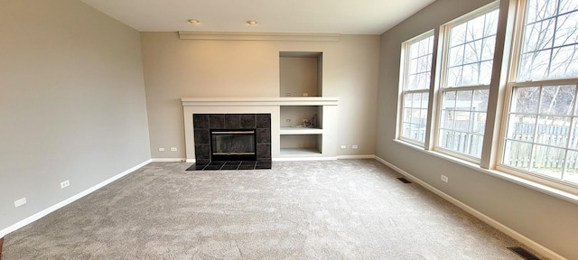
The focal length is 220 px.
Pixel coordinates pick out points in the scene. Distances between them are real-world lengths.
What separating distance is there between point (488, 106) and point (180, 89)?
5.08 metres

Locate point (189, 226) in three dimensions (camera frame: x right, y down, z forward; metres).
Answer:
(-1.06, 1.02, 2.32)

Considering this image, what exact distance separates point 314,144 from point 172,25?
3.95 metres

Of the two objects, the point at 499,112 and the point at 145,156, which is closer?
the point at 499,112

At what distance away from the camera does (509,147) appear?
2293 millimetres

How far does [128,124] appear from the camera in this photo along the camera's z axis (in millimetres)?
4078

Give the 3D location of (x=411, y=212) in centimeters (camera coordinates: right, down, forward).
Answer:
(145, 98, 259)

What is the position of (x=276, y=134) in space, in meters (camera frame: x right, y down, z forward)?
(-0.27, 0.11, 4.82)

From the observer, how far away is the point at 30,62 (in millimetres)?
2430

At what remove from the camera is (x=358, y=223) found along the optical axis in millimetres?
2361

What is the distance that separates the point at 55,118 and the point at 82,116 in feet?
1.28

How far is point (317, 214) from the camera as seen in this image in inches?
101

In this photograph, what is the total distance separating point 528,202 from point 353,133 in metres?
3.17

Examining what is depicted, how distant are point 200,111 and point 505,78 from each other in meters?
4.75

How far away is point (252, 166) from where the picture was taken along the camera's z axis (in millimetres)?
4438

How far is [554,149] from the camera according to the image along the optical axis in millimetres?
1936

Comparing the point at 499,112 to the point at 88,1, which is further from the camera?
the point at 88,1

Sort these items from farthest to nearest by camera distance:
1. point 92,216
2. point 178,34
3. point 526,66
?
point 178,34 → point 92,216 → point 526,66

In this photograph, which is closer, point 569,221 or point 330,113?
point 569,221

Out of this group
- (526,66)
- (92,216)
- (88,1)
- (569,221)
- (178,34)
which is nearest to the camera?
(569,221)

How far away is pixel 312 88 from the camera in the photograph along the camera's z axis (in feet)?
17.5

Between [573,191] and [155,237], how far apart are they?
144 inches

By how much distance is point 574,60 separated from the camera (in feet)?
5.89
